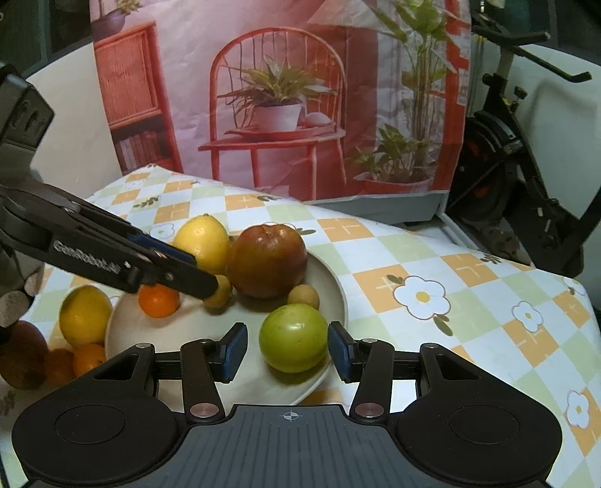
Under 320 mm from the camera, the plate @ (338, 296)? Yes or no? yes
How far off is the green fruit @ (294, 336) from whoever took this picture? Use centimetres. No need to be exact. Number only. 17
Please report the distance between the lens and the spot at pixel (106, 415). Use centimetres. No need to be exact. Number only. 5
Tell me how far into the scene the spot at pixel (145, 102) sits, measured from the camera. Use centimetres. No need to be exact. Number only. 64
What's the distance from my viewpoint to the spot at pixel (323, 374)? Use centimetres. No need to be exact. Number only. 16
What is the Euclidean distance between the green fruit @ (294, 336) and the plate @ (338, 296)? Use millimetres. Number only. 59
